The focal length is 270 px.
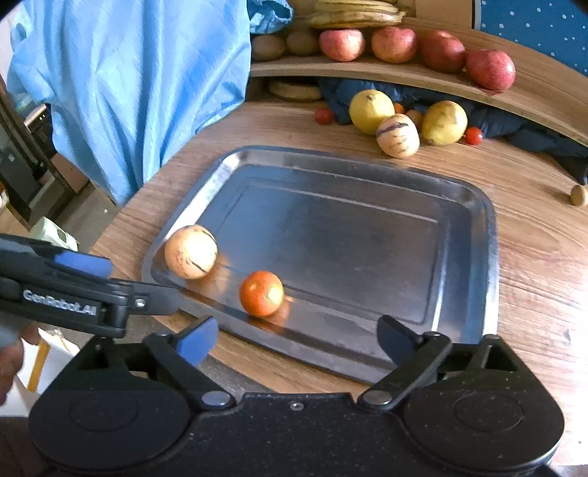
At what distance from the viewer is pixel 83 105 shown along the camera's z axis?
24.0 cm

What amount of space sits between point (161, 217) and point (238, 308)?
0.161m

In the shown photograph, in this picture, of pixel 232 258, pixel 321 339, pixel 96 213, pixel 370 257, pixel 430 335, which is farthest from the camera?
pixel 96 213

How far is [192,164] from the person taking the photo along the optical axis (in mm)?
343

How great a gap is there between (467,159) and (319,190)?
187 mm

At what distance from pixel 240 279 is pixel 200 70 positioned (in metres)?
0.323

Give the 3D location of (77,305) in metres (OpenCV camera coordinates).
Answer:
(-0.094, 0.023, 0.088)

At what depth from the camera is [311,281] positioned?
21.4cm

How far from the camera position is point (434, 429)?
0.137ft

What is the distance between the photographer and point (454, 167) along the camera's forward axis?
26.3cm

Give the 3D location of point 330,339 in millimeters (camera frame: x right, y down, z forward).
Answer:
(23, 62, 184)

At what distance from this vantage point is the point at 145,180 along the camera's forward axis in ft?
1.127

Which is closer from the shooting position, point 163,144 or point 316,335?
point 316,335

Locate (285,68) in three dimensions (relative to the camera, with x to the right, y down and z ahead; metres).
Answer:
(-0.018, -0.275, 0.344)

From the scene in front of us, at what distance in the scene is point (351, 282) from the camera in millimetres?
208

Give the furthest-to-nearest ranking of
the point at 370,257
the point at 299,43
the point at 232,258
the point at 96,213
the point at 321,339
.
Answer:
the point at 96,213 → the point at 299,43 → the point at 232,258 → the point at 370,257 → the point at 321,339

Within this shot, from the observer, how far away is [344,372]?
0.159 metres

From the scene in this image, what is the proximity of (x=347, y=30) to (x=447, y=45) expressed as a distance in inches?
5.37

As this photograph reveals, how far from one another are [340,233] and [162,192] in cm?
23.6

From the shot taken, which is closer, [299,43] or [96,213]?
[299,43]

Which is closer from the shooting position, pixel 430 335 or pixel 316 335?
pixel 430 335

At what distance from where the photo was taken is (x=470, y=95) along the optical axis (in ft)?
0.820

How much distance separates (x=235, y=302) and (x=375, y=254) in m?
0.120
